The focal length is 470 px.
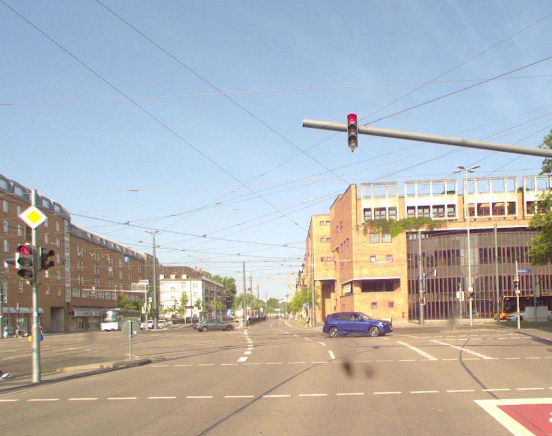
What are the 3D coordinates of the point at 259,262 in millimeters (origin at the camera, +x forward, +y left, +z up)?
(36495, 967, -3402)

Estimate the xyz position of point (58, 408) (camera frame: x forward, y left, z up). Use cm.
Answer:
(789, 346, -309)

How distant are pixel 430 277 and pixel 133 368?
5442 centimetres

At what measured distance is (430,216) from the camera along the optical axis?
65.9 meters

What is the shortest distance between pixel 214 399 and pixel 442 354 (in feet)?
33.1

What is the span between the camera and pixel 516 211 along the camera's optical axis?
62.0 metres

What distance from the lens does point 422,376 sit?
9933 mm

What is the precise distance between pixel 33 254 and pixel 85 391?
78.6m

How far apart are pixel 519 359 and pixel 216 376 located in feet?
30.0

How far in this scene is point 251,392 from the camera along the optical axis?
29.0ft

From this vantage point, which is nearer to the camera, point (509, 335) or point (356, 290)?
point (509, 335)

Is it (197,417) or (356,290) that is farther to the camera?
(356,290)

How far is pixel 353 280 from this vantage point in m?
66.1

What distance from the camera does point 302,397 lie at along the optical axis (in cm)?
804

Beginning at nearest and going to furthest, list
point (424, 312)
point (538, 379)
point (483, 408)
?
point (483, 408) → point (538, 379) → point (424, 312)

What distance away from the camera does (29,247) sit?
80330 millimetres

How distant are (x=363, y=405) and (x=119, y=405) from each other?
414 cm

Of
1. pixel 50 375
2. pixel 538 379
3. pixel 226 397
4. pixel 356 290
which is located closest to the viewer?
pixel 226 397

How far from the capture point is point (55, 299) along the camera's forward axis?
86047 millimetres

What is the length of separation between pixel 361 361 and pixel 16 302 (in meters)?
73.0

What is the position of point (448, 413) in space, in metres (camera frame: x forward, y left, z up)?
(6.23, -2.56, -2.82)

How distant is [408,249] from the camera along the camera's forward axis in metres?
65.5

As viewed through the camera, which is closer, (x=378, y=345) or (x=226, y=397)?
(x=226, y=397)
